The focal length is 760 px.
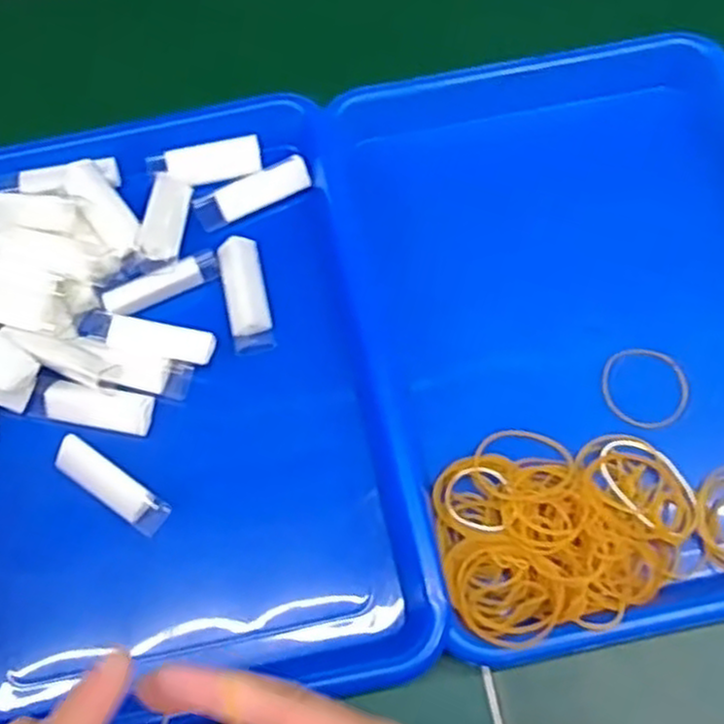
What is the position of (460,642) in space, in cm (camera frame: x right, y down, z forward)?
(4.5, 12.9, 34.0)

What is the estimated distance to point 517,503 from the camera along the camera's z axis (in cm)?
37.5

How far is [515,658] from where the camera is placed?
339 mm

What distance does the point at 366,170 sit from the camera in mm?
437

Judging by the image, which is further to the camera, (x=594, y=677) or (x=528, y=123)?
(x=528, y=123)

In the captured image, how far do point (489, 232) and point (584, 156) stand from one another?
71 mm

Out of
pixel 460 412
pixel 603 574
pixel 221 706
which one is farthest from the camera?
pixel 460 412

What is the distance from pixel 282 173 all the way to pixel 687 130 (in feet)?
0.76

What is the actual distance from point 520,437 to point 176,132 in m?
0.27

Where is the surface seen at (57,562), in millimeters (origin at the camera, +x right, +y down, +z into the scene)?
(-155, 102, 376)

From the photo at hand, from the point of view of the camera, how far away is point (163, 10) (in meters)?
0.79

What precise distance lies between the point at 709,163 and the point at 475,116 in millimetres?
134

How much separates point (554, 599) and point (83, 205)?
12.91 inches

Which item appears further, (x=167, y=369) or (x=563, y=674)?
(x=167, y=369)

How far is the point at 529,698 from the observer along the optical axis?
14.19 inches

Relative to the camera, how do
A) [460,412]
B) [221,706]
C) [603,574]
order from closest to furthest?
1. [221,706]
2. [603,574]
3. [460,412]

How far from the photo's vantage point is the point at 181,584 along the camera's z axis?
379 millimetres

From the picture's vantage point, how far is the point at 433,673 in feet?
1.18

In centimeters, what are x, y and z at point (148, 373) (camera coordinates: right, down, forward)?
(-11.6, 0.7, 40.8)

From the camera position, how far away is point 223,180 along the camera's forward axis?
460mm

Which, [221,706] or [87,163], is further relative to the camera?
[87,163]

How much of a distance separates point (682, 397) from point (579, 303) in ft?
0.24

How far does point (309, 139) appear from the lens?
0.45 metres
